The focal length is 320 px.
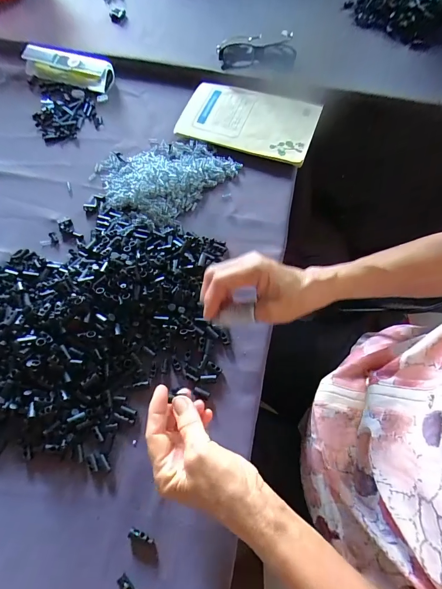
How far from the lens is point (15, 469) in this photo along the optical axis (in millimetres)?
337

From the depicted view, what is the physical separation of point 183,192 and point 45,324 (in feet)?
0.822

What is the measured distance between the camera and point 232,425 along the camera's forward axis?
35.9 centimetres

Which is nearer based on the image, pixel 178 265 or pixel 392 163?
pixel 178 265

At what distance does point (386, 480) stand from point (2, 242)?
0.527m

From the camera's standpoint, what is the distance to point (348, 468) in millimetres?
333

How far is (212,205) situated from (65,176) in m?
0.233

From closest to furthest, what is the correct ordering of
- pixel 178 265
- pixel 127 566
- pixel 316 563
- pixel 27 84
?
pixel 316 563 → pixel 127 566 → pixel 178 265 → pixel 27 84

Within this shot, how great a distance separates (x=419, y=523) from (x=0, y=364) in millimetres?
415

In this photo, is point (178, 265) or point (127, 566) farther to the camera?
point (178, 265)

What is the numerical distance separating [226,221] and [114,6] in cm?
56.4

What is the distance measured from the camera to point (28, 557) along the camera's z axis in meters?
0.311

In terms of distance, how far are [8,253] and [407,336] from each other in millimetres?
531

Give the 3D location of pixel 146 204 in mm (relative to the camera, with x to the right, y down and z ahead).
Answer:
(-104, -125, 451)

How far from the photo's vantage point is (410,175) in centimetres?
62.8

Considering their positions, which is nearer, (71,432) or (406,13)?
(71,432)

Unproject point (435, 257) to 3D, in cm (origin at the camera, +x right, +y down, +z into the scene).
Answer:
(23.6, -4.0, 35.7)

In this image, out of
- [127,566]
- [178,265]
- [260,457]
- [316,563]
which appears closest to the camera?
[316,563]

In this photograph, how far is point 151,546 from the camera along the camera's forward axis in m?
0.309

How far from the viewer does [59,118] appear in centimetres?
53.9

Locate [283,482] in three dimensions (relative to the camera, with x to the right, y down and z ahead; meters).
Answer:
(0.095, 0.284, 0.492)

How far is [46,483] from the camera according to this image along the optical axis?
0.334 m

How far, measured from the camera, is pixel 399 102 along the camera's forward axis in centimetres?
52.4
